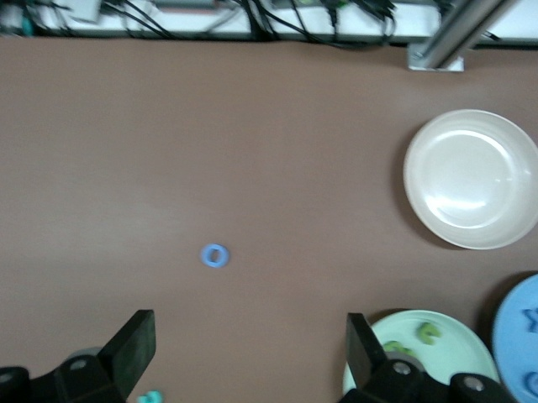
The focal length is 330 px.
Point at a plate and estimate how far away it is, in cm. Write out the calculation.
Position in the image: (472, 163)
Edges: (470, 110), (470, 248)
Size in the image = 248 − 110 = 138 px
Actual size ≈ 19.8 cm
Distance from the camera = focal length × actual size / size in the image = 330 × 19.8 / 138 = 47.3 cm
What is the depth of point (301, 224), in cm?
46.2
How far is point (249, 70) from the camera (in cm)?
48.8
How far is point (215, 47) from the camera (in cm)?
49.1
